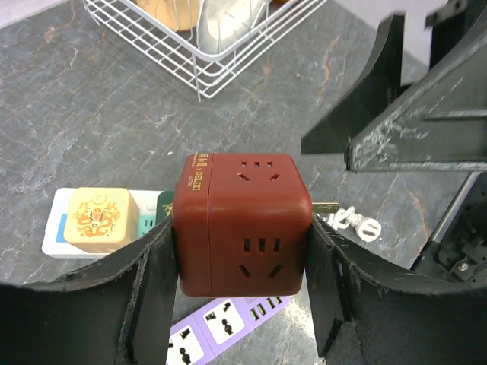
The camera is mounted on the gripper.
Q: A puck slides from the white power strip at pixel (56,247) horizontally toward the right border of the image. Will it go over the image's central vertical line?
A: Yes
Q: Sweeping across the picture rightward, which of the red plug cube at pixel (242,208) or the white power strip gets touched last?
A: The red plug cube
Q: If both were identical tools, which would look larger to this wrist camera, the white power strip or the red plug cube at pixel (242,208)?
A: The red plug cube
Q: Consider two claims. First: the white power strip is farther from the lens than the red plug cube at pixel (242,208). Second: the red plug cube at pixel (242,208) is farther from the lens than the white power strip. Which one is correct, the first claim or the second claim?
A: The first claim
